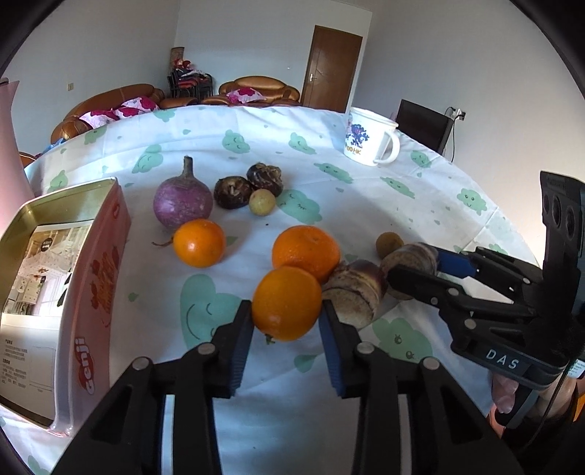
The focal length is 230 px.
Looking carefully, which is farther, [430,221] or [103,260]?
[430,221]

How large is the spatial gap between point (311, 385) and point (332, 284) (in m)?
0.060

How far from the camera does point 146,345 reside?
10.7 centimetres

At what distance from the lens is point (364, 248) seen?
19.9cm

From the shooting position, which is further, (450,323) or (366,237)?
(366,237)

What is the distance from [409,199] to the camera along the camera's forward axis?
30.3 cm

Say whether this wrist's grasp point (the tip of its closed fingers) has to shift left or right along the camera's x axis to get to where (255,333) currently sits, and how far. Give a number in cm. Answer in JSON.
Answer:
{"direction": "left", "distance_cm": 1.9}

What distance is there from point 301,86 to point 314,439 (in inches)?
174.38

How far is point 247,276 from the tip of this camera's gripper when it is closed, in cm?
4.1

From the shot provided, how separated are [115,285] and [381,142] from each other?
0.422m

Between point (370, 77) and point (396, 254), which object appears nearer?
point (396, 254)

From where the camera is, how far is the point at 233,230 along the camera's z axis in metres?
0.190

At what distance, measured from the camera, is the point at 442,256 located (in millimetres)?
143

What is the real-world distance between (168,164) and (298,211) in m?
0.201

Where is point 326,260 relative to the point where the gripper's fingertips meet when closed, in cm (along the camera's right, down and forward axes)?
(2.6, -2.8, 0.9)

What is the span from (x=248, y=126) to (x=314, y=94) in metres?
4.077

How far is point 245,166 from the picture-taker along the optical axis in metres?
0.280

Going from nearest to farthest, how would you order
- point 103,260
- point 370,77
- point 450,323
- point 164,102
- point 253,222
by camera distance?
point 450,323
point 103,260
point 253,222
point 164,102
point 370,77

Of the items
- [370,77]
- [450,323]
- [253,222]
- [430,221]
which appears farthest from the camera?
[370,77]

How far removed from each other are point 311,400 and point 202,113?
0.416 meters

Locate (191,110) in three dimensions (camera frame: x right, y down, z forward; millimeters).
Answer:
(-166, -243, 308)

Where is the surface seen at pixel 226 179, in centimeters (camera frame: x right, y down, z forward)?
(-5.9, -7.0, 21.0)

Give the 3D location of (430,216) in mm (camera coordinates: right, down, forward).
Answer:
(212, -49, 279)

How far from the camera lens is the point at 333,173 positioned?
308mm

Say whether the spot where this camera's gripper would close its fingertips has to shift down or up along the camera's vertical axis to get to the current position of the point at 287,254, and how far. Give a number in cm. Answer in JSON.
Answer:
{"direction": "up", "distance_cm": 3.2}

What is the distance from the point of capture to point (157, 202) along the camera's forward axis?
0.152 meters

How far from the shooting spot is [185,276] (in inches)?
5.79
